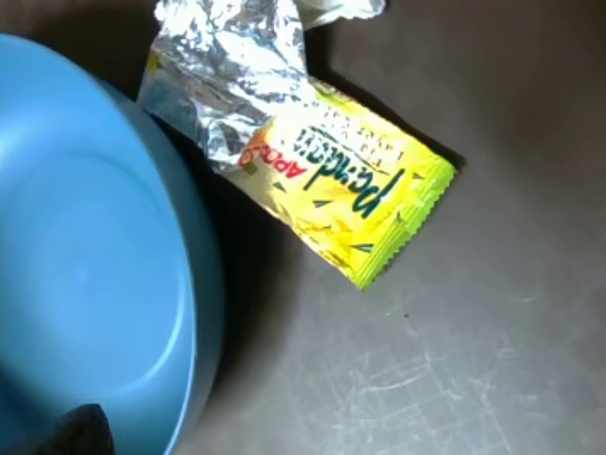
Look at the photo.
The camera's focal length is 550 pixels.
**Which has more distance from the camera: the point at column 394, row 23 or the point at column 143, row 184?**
the point at column 143, row 184

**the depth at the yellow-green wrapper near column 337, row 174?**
213 mm

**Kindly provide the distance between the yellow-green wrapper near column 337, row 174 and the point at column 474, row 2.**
78 mm

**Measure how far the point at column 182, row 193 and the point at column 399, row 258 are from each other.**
83 mm

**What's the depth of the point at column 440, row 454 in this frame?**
207 mm

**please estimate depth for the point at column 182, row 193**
202 mm

